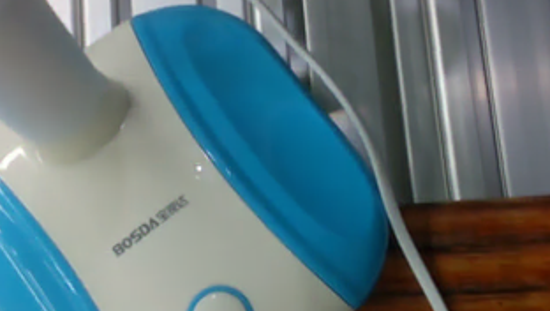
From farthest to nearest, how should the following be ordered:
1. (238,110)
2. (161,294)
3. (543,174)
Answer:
1. (543,174)
2. (238,110)
3. (161,294)

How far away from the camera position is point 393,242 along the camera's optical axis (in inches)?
13.06

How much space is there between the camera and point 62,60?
0.248 metres

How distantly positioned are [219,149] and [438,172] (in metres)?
0.097

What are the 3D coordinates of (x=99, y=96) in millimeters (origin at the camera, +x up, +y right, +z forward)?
(21, -64, 287)

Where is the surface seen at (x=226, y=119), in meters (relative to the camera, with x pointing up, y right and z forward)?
(0.014, -0.019, 0.314)

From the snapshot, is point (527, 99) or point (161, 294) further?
point (527, 99)

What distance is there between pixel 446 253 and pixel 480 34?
0.098m

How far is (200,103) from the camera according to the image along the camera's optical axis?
31.5 centimetres

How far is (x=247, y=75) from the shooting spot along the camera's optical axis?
1.067ft

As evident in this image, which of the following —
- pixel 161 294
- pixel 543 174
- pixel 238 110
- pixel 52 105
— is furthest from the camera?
pixel 543 174

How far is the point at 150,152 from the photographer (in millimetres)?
308

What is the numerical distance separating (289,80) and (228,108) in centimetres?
3.0

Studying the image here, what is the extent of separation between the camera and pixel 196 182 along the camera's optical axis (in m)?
0.305

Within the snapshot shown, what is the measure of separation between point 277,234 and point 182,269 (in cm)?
3.8

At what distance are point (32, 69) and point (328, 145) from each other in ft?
0.424

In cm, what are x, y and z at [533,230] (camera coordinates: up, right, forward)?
(-3.1, 10.6, 33.2)

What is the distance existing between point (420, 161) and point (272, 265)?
85 millimetres

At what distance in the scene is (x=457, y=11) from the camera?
359 millimetres

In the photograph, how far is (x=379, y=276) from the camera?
33.0 cm

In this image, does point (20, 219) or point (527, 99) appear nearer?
point (20, 219)

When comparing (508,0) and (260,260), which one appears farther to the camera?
(508,0)

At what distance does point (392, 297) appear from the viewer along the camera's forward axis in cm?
32.8
